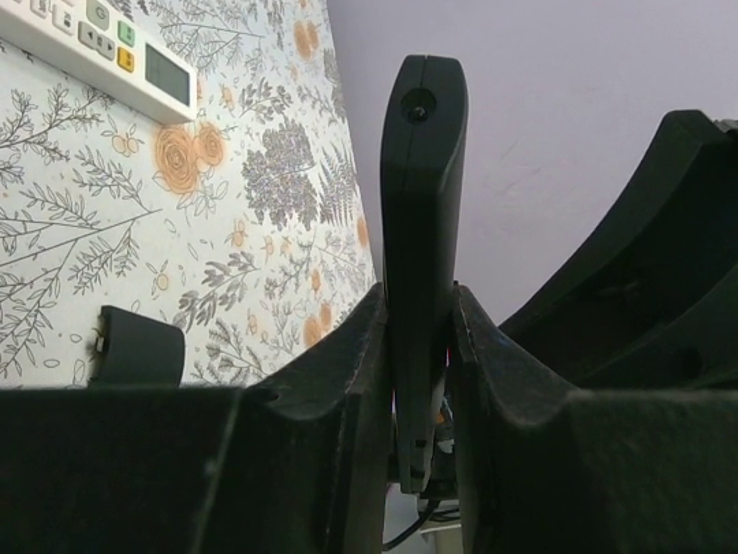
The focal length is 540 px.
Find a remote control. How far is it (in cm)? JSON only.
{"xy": [56, 19], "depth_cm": 22.0}
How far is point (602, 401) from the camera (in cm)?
3.4
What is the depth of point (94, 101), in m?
0.262
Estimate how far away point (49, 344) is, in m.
0.221
